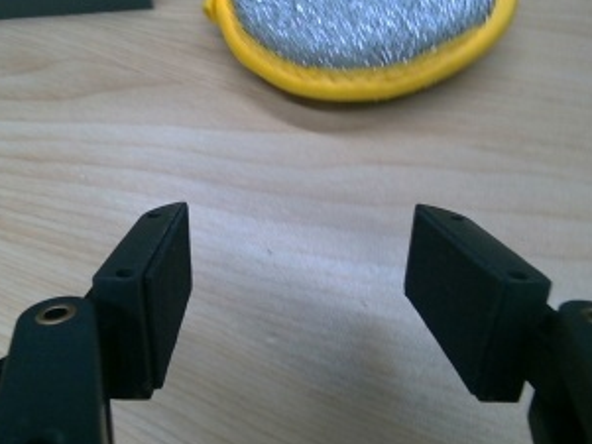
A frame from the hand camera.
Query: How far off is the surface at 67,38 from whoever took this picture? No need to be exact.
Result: The depth is 7in.
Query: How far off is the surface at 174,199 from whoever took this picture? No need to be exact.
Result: The depth is 6in.
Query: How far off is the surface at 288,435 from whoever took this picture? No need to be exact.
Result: The depth is 5in.
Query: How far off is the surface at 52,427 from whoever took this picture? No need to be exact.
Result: The depth is 2in.
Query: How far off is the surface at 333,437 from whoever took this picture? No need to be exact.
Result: The depth is 5in.
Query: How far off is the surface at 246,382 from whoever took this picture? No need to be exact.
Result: The depth is 5in.
